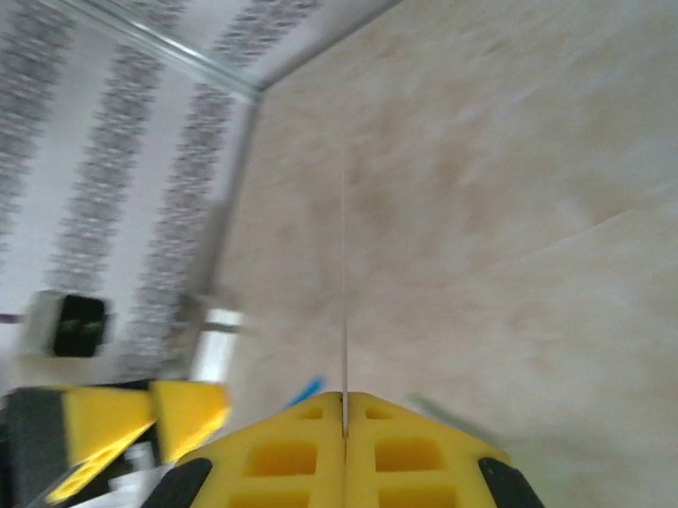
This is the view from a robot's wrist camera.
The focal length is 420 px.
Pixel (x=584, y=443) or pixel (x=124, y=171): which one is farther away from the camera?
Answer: pixel (x=124, y=171)
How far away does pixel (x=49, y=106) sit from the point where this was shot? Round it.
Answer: 63 centimeters
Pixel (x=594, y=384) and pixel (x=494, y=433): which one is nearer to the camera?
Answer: pixel (x=594, y=384)
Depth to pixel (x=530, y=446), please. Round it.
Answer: 24 centimeters
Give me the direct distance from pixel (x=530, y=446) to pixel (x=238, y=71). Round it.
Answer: 75 centimeters
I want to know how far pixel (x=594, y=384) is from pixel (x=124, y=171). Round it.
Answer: 72 centimeters
